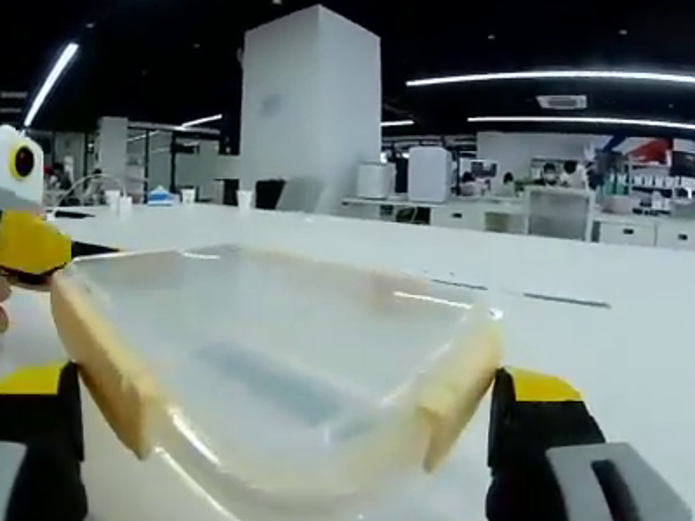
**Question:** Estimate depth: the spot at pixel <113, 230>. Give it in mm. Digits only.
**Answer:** 795

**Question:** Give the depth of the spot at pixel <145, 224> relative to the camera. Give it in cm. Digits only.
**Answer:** 92.8

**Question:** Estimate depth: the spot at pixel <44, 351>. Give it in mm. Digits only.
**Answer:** 200

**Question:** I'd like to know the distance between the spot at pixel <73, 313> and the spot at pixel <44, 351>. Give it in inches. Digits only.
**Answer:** 6.6

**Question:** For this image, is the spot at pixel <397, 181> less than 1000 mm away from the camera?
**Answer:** No

